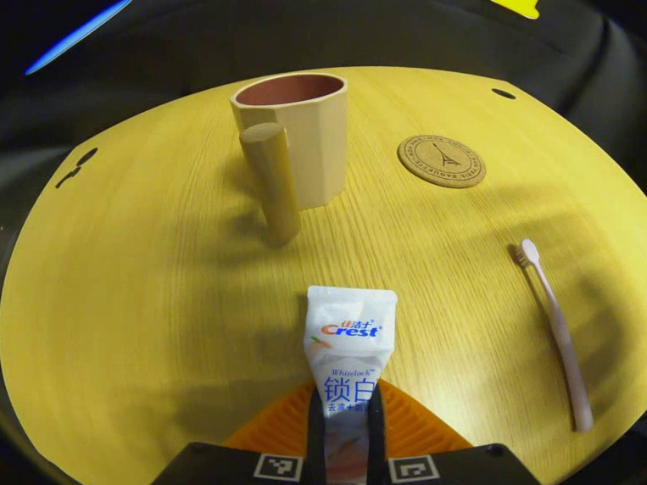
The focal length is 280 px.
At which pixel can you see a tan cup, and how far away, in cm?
(300, 132), 14.4 cm

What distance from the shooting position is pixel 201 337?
16.0cm

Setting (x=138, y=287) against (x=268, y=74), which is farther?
(x=268, y=74)

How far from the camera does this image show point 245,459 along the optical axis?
5.5 centimetres

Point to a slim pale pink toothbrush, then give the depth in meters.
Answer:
(570,362), 0.113 meters

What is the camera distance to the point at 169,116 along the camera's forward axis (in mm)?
375

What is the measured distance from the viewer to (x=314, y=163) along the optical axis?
17.0cm

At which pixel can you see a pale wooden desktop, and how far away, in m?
[147, 314], 0.171 m

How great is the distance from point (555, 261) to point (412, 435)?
0.678ft

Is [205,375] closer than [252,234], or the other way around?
[205,375]

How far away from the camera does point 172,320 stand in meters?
0.168

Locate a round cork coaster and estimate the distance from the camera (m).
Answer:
(442, 161), 0.244 m

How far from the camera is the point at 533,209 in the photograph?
0.678 ft

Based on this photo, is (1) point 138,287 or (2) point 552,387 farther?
(1) point 138,287

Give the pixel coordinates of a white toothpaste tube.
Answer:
(348, 357)

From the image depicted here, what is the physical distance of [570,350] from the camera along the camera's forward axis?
4.67 inches

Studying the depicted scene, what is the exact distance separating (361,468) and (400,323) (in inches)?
4.02

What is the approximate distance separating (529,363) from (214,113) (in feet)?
1.625

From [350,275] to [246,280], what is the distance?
0.073 m

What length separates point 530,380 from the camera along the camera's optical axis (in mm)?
120

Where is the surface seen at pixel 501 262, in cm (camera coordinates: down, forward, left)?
(1.4, 17.8, -13.7)

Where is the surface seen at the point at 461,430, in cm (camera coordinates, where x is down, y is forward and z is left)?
(12.7, 11.1, -8.2)
